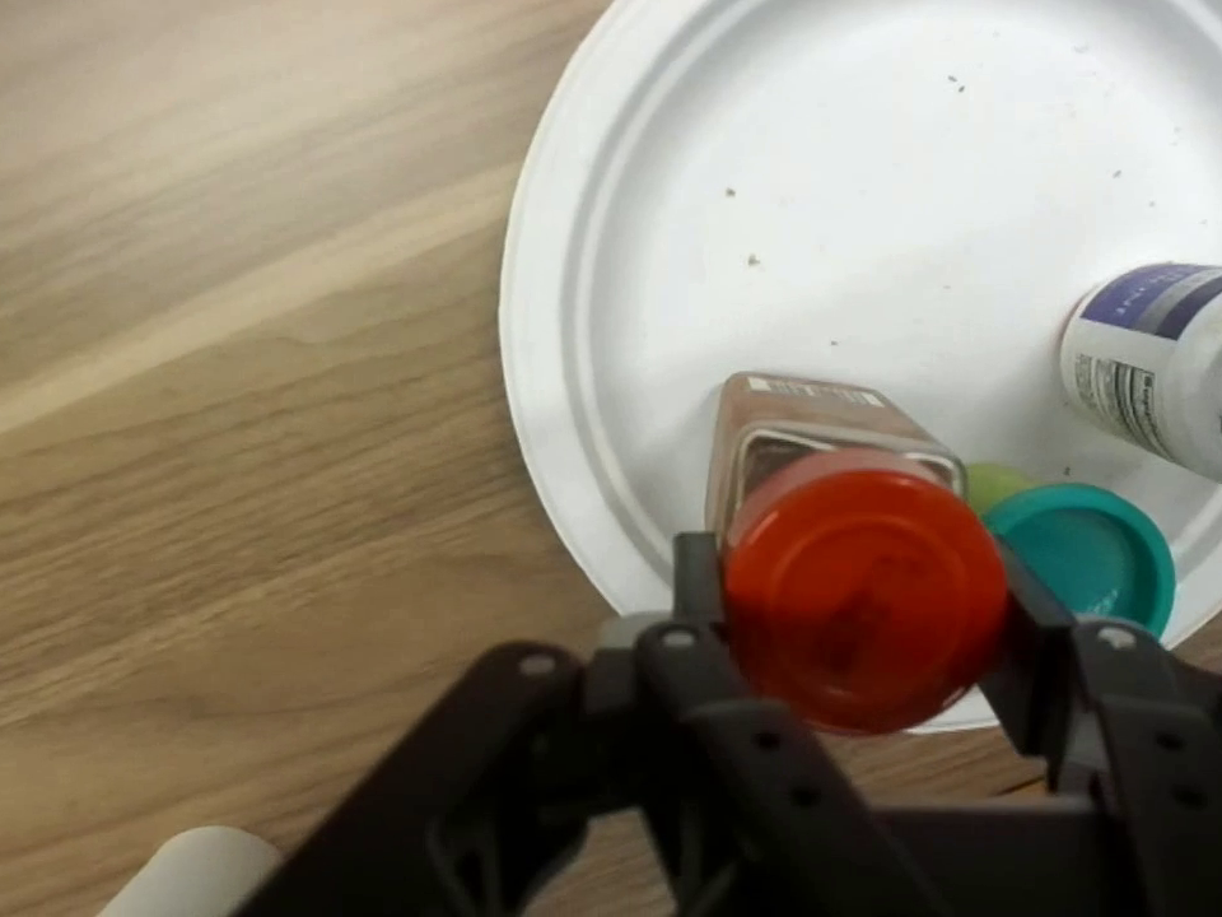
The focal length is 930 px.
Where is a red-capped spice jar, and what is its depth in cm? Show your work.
Pixel: (863, 564)
Endpoints: (725, 567), (982, 525)
Span in pixels = √((982 − 725)² + (567 − 525)²) = 260 px
Real span ≈ 3.9 cm
Distance from the camera = focal length × real span / span in pixels = 930 × 3.9 / 260 = 13.9 cm
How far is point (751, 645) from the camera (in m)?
0.144
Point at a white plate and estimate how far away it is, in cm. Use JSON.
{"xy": [840, 182], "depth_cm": 23.5}
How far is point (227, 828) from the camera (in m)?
0.279
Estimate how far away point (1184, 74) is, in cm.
22.7
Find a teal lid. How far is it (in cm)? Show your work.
Pixel: (1072, 530)
Endpoints: (1033, 488), (1166, 621)
Span in pixels = √((1166 − 1033)² + (621 − 488)²) = 188 px
Real span ≈ 4.3 cm
Distance from the camera = focal length × real span / span in pixels = 930 × 4.3 / 188 = 21.3 cm
